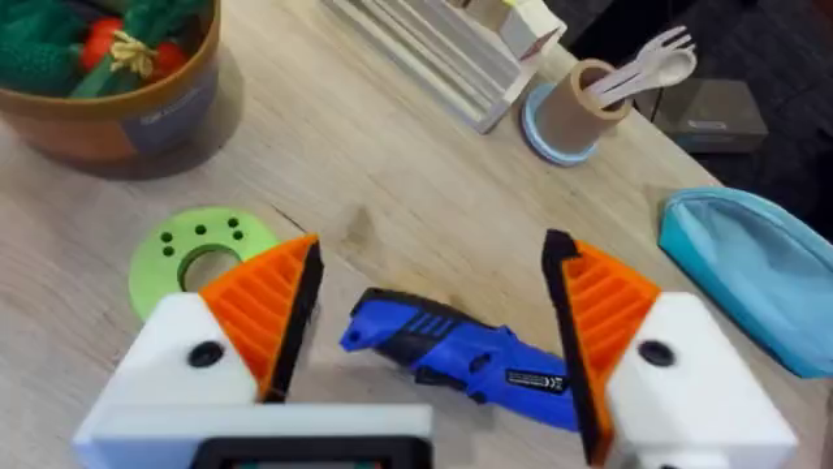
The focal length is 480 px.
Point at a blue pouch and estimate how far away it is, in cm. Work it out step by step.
Pixel: (742, 248)
Edges: (725, 314), (804, 225)
Size in pixels = √((804 - 725)² + (314 - 225)²) = 119 px
Actual size ≈ 10.7 cm
Distance from the camera = focal length × actual size / size in pixels = 480 × 10.7 / 119 = 43.2 cm
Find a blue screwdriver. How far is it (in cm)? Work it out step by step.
Pixel: (462, 358)
Edges: (458, 389), (480, 322)
Size in pixels = √((480 - 458)² + (389 - 322)²) = 71 px
Actual size ≈ 4.6 cm
Distance from the camera = focal length × actual size / size in pixels = 480 × 4.6 / 71 = 31.1 cm
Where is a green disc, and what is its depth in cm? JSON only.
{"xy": [197, 254], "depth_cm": 29.6}
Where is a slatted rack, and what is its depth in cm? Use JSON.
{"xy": [430, 46], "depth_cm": 39.3}
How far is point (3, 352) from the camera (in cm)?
25.8
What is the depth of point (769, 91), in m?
2.125
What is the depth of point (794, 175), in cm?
200.1
